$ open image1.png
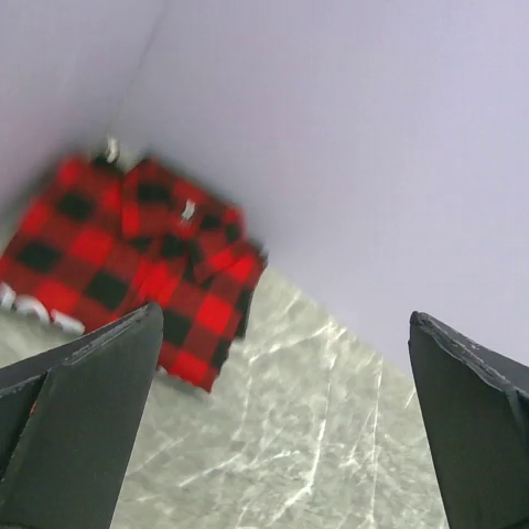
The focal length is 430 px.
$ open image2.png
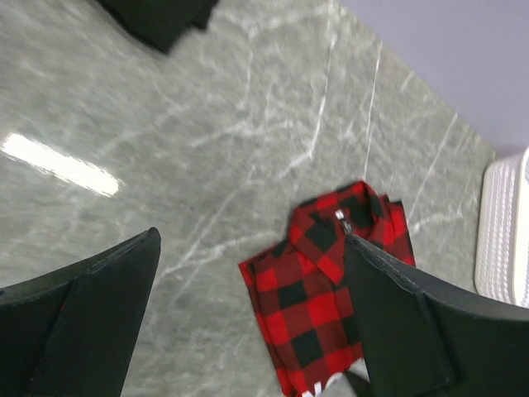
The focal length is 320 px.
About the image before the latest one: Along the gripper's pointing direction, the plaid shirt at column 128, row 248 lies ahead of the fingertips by 25 cm.
